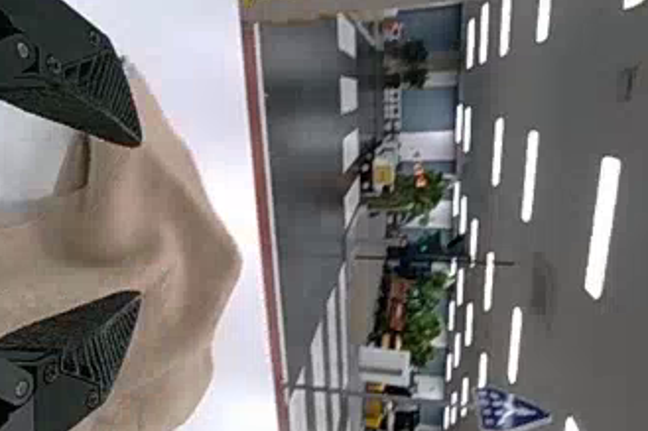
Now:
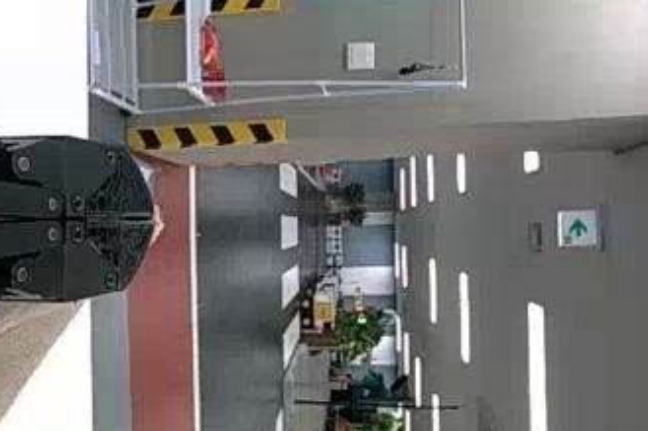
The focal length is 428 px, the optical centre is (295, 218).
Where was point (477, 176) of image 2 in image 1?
[563, 18]
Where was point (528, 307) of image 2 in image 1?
[602, 163]
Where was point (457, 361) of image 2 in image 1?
[517, 220]
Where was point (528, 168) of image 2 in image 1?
[630, 2]
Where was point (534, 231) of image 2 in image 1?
[625, 77]
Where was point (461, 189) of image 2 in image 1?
[541, 38]
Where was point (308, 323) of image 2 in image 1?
[367, 187]
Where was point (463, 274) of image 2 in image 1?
[534, 132]
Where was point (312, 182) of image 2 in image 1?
[369, 40]
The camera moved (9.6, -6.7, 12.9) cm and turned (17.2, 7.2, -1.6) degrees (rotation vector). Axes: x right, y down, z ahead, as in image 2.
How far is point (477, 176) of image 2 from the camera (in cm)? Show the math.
In image 1: (563, 18)
Lens distortion: small
Corrected for the turn = (563, 18) rotated by (-17.2, -7.2, 1.6) degrees = (478, 172)
Parallax in y = 172 - 176 = -4 px, too small to triangulate
Depth by eye ≈ 536.4 cm
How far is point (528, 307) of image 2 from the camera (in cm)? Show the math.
In image 1: (602, 163)
Lens distortion: small
Corrected for the turn = (602, 163) rotated by (-17.2, -7.2, 1.6) degrees = (529, 299)
Parallax in y = 299 - 307 = -8 px, too small to triangulate
Depth by eye ≈ 381.0 cm
